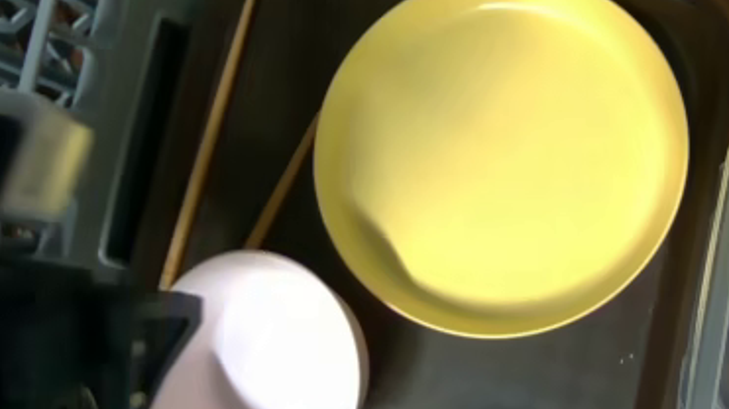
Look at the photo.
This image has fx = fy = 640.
[request] How far does the camera sit from point (x=521, y=122)? Reply in plain English.
[reply] Seen from the camera, point (x=521, y=122) lies at a depth of 0.330 m.
[request] Given 0.8 m, is point (x=205, y=217) nearer the camera than that? (yes/no)
[reply] Yes
[request] What's the depth to point (x=67, y=128)? Reply in plain English.
[reply] Point (x=67, y=128) is at a depth of 0.230 m.
[request] Does point (x=77, y=215) fall at a range of less than 0.7 m from the camera? (yes/no)
[reply] Yes
[request] How far does point (x=166, y=406) lie from the point of view of this shot? Reply in plain English.
[reply] Point (x=166, y=406) lies at roughly 0.324 m from the camera.
[request] camera to point (x=374, y=109) distance pls
Reply in plain English.
[reply] Measured from the camera, point (x=374, y=109) is 0.358 m away.
